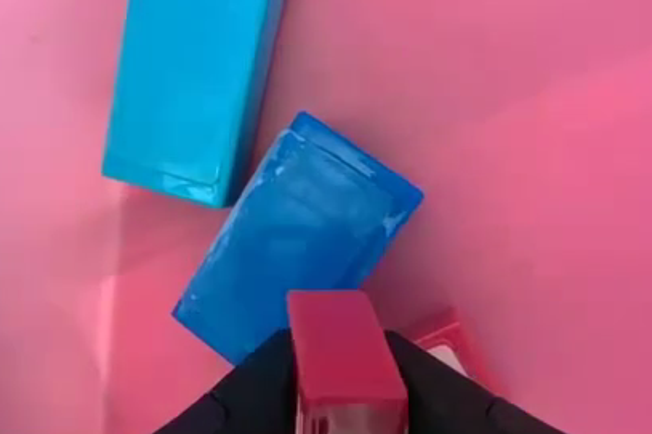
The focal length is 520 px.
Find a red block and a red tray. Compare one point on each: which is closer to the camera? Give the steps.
Red block: pixel (337, 369), depth: about 8.4 cm
Red tray: pixel (569, 208), depth: about 12.6 cm
Depths: 8.4 < 12.6
Closer: red block
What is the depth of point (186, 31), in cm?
11.9
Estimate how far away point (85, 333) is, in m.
0.161
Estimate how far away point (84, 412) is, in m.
0.167
